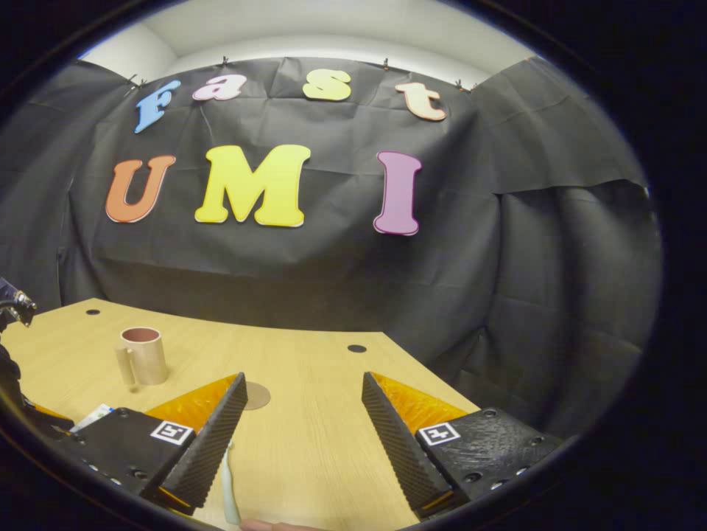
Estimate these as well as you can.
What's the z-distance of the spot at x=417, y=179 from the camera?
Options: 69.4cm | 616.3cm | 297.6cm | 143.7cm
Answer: 69.4cm
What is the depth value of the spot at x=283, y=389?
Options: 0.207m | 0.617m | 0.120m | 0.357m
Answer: 0.357m
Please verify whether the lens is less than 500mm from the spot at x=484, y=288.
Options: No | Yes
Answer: No
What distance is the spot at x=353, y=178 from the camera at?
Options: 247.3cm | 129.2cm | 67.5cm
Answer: 67.5cm
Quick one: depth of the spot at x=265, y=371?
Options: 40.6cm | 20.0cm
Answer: 40.6cm
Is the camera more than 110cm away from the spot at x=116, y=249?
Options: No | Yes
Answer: No
